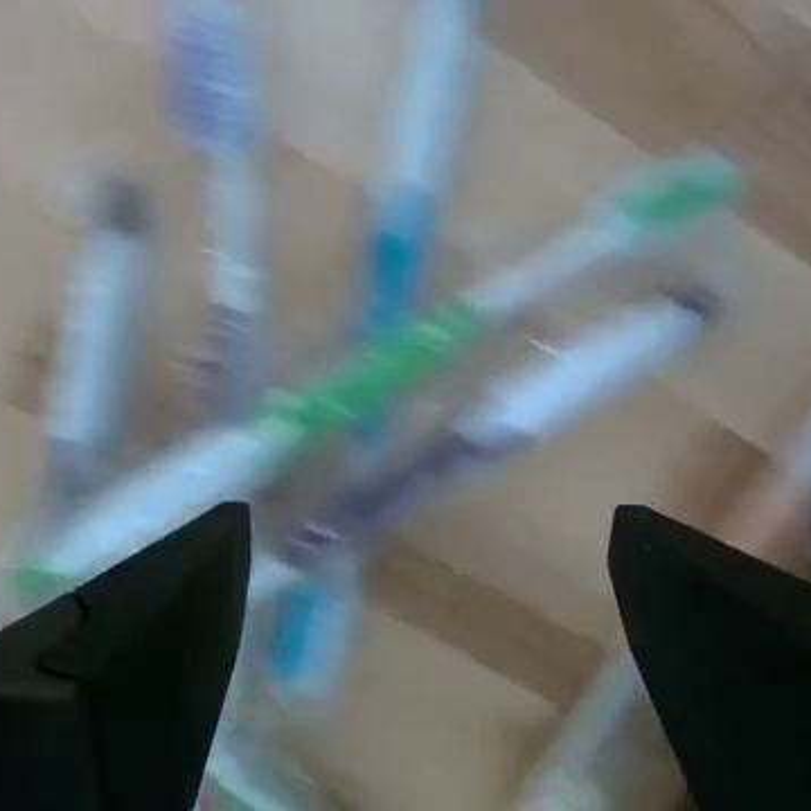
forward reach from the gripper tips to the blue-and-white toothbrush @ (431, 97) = 3.5 in
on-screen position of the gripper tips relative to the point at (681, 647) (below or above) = above
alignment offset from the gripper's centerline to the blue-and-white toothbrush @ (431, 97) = right 0.2 in / up 2.5 in
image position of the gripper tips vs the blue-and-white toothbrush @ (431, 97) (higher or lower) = lower
